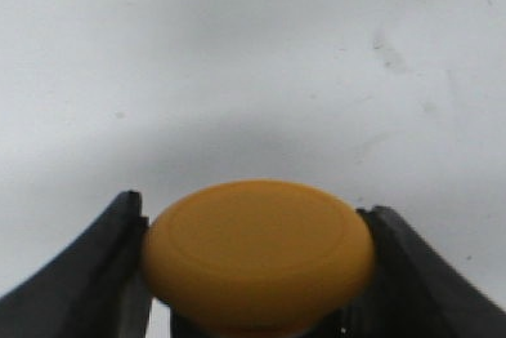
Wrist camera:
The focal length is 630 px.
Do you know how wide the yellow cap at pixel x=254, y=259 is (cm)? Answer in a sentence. Side to side, the width of the yellow cap at pixel x=254, y=259 is about 3.8 cm.
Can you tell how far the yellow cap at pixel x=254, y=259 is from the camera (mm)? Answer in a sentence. From the viewpoint of this photo, the yellow cap at pixel x=254, y=259 is 98 mm away.
